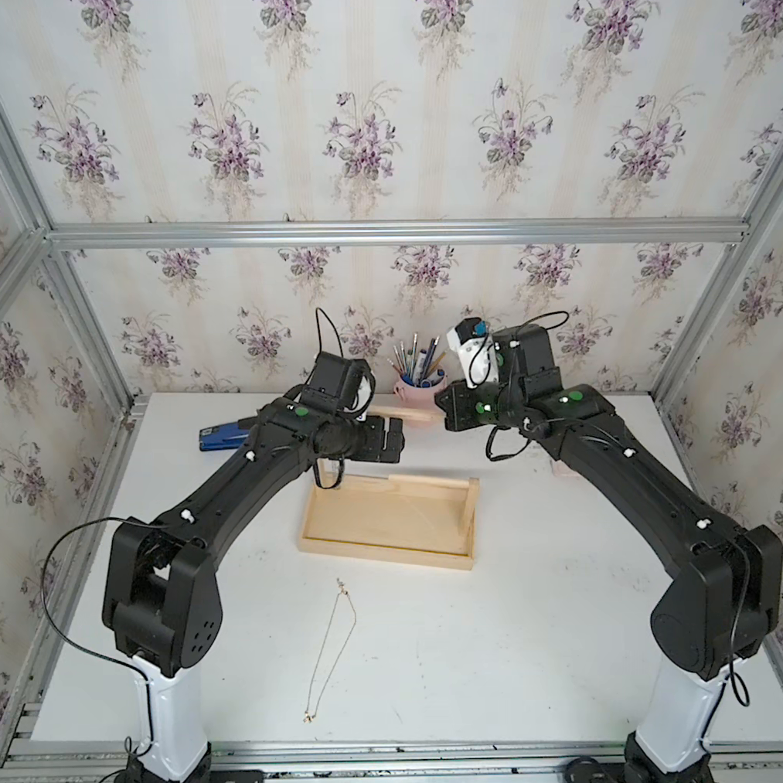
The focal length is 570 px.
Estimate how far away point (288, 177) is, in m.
0.924
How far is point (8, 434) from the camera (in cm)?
90.8
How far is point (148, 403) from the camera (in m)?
1.222
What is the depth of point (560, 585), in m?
0.945
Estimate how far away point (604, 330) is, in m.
1.162
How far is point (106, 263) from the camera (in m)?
1.014
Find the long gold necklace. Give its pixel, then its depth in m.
(318, 662), 0.867 m
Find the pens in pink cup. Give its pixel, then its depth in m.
(415, 365), 1.138 m
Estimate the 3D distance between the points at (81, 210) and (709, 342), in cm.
117.7
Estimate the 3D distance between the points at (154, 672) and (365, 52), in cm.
84.1
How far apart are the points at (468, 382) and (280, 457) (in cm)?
28.7
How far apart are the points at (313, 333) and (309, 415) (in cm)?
54.4
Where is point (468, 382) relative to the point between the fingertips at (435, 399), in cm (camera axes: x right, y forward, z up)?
3.3, -10.9, 1.2
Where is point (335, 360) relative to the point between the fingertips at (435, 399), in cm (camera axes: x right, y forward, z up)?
-14.0, -16.6, 3.2
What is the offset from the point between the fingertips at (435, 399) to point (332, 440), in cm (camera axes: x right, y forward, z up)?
-14.1, -19.6, -6.7
